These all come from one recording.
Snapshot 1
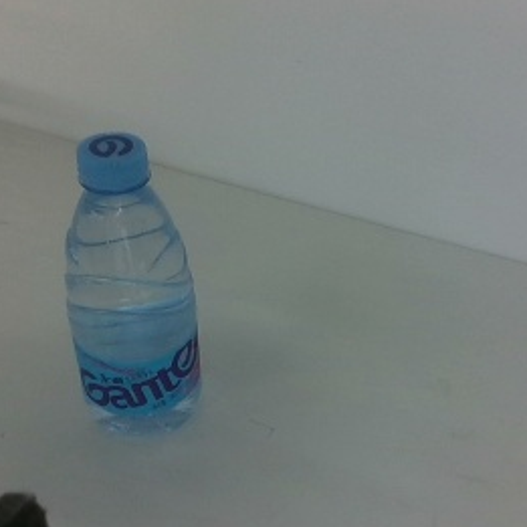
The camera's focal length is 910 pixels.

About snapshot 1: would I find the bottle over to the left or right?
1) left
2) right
1
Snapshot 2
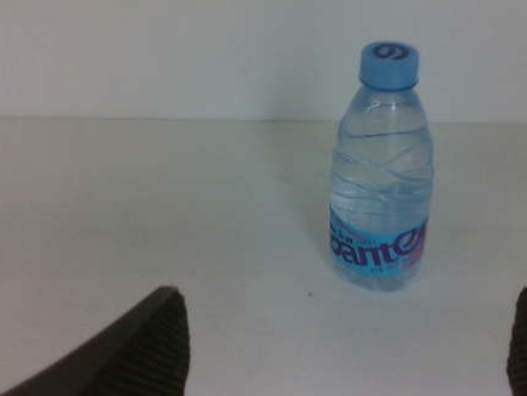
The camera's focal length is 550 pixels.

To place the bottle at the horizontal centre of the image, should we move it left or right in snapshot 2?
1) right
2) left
2
